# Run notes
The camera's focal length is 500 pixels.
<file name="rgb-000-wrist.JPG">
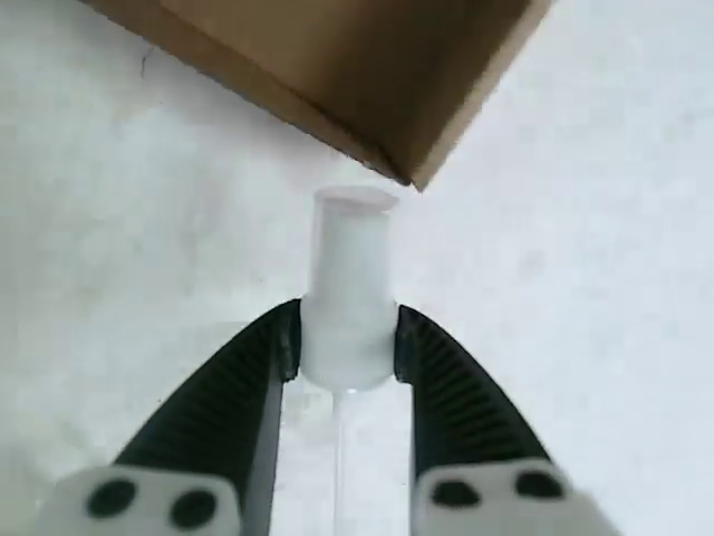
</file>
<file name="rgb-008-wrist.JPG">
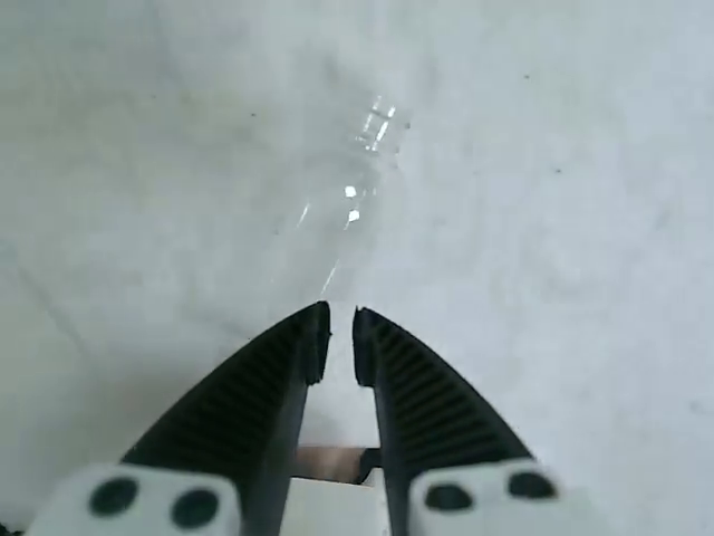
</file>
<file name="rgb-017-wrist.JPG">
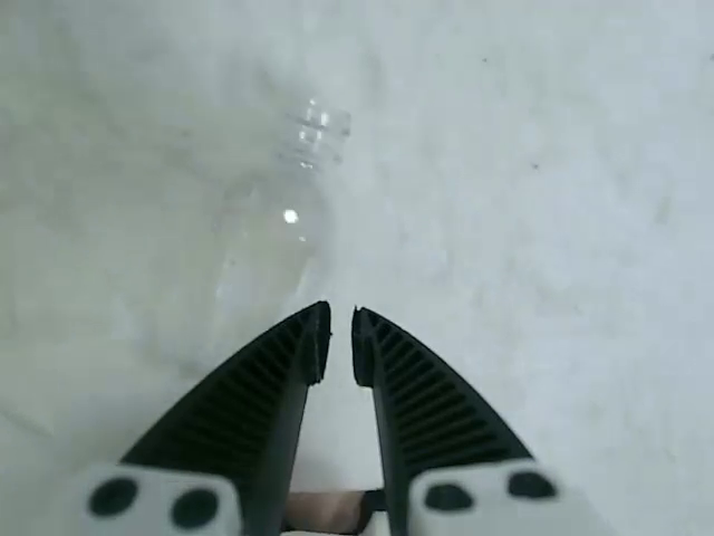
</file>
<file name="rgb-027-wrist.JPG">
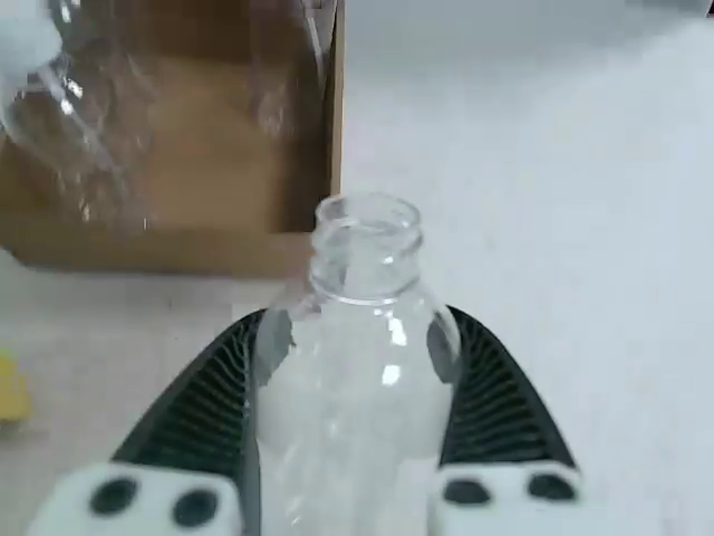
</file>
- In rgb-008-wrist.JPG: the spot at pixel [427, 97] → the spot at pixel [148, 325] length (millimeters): 141
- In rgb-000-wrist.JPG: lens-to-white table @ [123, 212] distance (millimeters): 171
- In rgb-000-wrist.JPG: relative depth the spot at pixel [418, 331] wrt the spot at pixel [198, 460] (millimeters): 43
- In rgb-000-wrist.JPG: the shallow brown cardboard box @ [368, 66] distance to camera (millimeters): 158
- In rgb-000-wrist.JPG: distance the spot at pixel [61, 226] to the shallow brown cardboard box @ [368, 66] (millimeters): 116
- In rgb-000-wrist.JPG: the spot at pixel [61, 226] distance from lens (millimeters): 171
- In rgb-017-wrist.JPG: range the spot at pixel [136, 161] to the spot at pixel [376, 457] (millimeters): 140
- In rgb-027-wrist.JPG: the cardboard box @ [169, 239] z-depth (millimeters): 246
